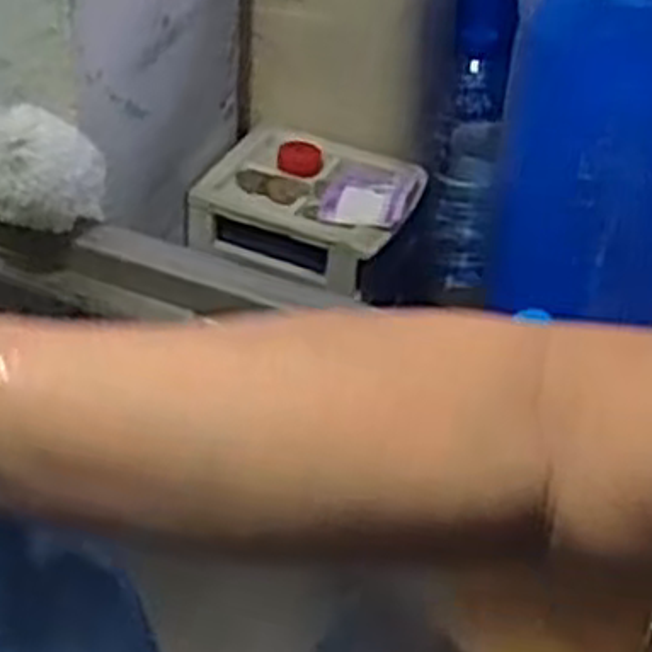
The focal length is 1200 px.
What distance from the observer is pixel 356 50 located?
3.223 ft

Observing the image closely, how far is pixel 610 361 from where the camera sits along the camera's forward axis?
1.176 feet

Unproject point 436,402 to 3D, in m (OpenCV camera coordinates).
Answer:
(0.032, 0.022, 0.357)

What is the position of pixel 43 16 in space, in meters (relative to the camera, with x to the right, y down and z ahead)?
(-0.172, -0.188, 0.713)

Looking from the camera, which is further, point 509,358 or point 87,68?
point 87,68

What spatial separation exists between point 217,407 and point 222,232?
2.028ft

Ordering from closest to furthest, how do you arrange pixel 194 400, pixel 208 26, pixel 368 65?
pixel 194 400
pixel 208 26
pixel 368 65

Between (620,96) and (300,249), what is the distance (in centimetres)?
28.3

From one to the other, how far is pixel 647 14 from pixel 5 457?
551 millimetres

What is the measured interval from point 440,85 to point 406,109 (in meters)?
0.036

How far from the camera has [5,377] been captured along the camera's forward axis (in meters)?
0.350

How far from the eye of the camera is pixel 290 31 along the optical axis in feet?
3.214

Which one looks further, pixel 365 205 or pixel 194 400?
pixel 365 205

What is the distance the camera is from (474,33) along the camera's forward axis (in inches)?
38.42

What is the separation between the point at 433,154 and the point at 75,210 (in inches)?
16.75

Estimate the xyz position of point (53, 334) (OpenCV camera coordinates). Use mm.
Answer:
(-82, 2, 362)

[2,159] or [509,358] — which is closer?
[509,358]

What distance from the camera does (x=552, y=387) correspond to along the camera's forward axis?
0.356 m

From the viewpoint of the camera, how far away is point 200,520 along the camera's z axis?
360 mm

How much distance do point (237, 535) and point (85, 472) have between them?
0.163 feet

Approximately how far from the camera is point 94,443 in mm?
349

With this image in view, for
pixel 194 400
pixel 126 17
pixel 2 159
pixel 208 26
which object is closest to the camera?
pixel 194 400

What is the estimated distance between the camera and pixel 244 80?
102.3 cm
